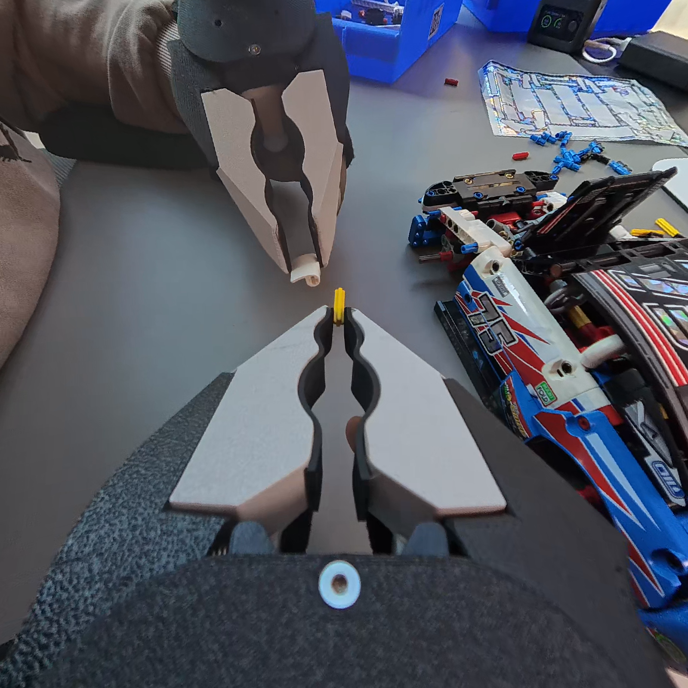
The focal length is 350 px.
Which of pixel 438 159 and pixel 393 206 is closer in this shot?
pixel 393 206

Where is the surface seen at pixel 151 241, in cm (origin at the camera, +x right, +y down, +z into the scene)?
(-14.2, -7.6, 25.4)

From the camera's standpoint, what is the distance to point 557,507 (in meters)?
0.064

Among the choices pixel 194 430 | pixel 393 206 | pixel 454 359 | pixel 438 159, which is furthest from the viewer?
pixel 438 159

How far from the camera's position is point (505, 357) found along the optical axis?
0.599 feet

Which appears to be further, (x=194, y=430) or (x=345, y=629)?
(x=194, y=430)

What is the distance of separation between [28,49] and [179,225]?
7.62 inches

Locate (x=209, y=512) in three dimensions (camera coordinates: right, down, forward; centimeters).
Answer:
(-2.5, 3.1, 6.3)

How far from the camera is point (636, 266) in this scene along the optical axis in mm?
154

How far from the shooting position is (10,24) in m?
0.260

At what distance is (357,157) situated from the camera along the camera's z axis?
32.2cm

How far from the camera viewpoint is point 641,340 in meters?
0.131

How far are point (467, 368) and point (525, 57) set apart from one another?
0.511 metres

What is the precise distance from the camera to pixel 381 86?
407mm

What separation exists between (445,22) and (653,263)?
526 mm

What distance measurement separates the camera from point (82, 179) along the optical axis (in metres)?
0.292

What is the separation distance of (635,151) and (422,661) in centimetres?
46.9

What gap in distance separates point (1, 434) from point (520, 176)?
0.352 m

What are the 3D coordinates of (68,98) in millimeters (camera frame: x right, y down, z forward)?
(-251, -223, 312)

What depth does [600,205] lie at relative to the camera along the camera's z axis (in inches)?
6.57

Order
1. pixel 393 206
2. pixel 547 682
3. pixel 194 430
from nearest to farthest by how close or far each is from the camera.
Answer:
pixel 547 682
pixel 194 430
pixel 393 206

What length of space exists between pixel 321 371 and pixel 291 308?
0.415ft

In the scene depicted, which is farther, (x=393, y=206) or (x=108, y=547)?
(x=393, y=206)
